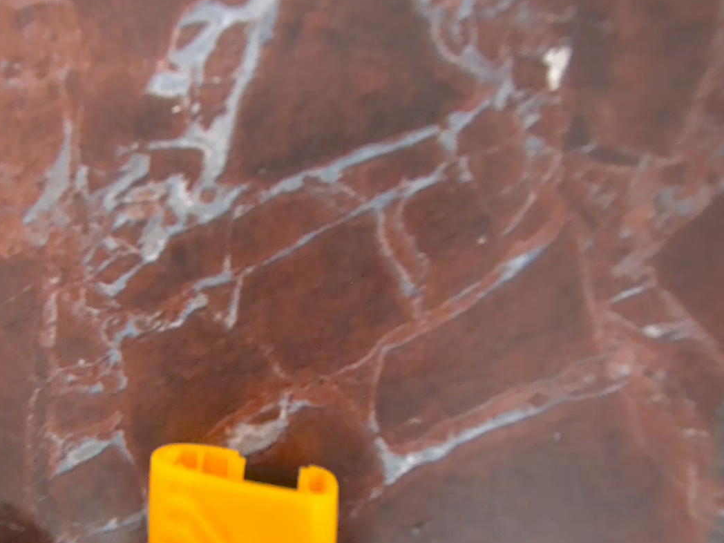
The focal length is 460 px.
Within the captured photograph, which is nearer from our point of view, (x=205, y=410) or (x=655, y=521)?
(x=205, y=410)

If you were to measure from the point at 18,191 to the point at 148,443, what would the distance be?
0.053 m

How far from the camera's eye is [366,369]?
0.094m

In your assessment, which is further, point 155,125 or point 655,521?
point 655,521

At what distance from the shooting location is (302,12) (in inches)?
3.55

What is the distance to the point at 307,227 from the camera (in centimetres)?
9.1

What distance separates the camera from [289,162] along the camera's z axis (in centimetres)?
9.0

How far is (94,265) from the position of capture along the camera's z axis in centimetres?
8.1

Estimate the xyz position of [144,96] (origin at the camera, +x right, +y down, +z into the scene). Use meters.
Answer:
(-0.041, -0.031, 0.083)

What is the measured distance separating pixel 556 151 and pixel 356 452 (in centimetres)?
6.5

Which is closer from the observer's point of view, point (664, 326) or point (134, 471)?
point (134, 471)

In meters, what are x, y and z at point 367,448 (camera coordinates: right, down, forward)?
(0.001, 0.033, 0.095)

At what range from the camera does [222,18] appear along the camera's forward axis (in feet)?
0.285

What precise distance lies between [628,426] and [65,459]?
113 millimetres

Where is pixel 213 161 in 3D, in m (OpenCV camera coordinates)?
(-0.028, -0.019, 0.087)

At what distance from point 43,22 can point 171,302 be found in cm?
5.4

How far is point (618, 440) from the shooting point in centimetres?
10.6

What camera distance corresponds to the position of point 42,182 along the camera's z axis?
79mm

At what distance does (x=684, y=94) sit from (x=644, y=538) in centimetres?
7.9

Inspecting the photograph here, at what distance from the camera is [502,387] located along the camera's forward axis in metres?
0.101
